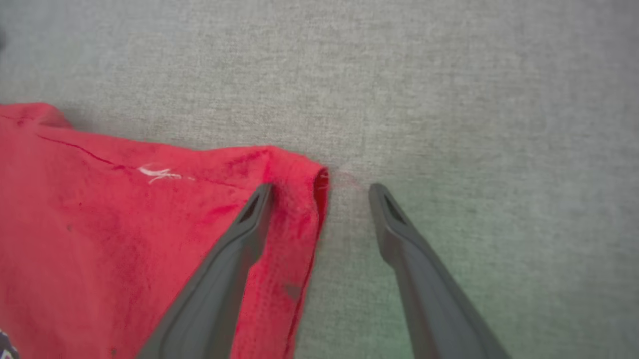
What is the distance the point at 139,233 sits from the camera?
0.118m

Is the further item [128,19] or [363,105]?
[128,19]

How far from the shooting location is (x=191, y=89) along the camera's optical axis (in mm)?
128

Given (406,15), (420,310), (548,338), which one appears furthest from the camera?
(406,15)

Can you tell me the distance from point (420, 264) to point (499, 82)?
0.089m

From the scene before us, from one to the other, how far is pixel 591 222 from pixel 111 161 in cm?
21.8

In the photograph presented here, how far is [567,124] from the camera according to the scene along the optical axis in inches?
3.79

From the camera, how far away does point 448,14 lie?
113 mm

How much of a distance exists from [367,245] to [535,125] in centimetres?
8.6

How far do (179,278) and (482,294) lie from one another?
0.423 feet

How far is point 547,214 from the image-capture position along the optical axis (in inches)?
3.65

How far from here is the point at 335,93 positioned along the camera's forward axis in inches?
4.49

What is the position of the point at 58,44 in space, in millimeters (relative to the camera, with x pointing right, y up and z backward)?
(-182, 93, -159)

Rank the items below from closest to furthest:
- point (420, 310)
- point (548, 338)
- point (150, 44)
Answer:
point (420, 310) → point (548, 338) → point (150, 44)

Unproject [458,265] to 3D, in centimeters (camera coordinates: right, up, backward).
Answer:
(5.5, -3.5, -9.5)

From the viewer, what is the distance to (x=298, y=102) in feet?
0.381

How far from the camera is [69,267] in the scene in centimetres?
12.2

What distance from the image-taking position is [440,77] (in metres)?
0.108

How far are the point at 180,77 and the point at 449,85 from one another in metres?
0.135

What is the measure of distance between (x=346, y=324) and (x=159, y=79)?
15.6 centimetres

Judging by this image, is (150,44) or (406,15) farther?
(150,44)

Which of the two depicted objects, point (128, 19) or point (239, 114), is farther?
point (128, 19)

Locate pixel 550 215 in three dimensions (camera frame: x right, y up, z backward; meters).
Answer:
(0.091, -0.015, -0.092)
